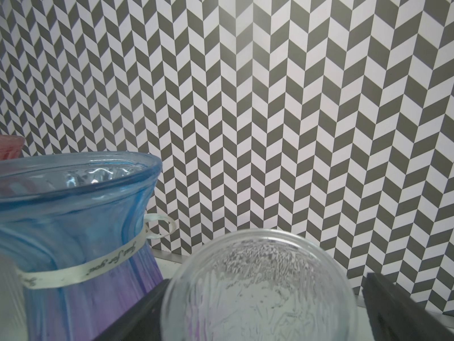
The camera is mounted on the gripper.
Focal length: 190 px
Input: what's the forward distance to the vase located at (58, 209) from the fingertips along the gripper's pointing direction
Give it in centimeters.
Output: Roughly 0.6 centimetres.
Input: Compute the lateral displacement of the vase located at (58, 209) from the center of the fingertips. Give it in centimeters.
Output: Left: 8.7 centimetres.
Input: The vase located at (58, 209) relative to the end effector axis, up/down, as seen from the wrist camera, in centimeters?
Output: Up: 3.8 centimetres.
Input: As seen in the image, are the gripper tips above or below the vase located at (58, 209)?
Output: Below.
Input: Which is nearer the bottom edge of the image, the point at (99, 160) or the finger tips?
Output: The finger tips.
